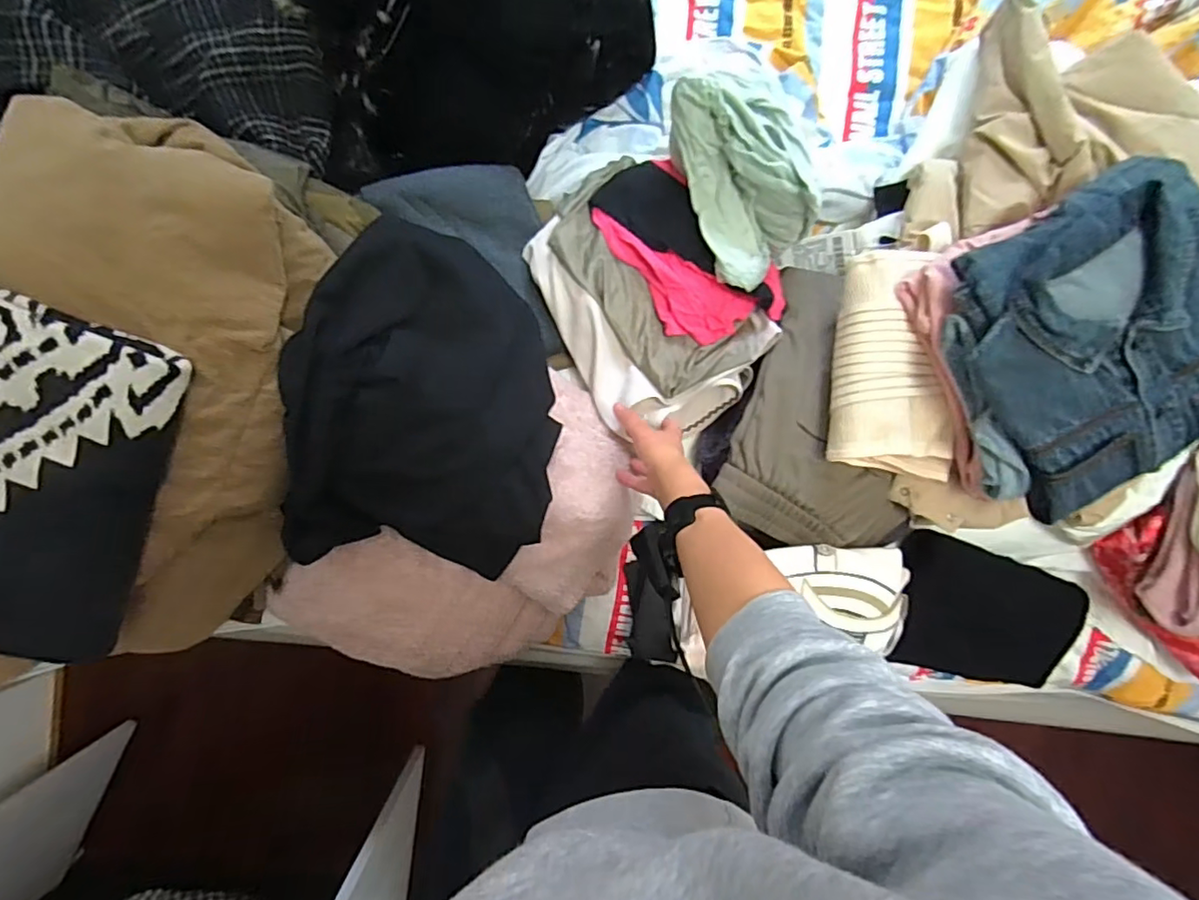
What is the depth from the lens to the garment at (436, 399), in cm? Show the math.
Edges: (418, 225), (420, 547)
Actual size across the line of sight ≈ 34.0 cm
Apparent size = √((420 − 418)² + (547 − 225)²) = 322 px
Focal length ≈ 590 px
Depth = focal length × actual size ÷ apparent size = 590 × 34.0 ÷ 322 = 62.3 cm
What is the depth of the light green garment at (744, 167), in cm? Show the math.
Edges: (682, 76), (761, 281)
Actual size across the line of sight ≈ 26.8 cm
Apparent size = √((761 − 682)² + (281 − 76)²) = 220 px
Depth = focal length × actual size ÷ apparent size = 590 × 26.8 ÷ 220 = 71.9 cm
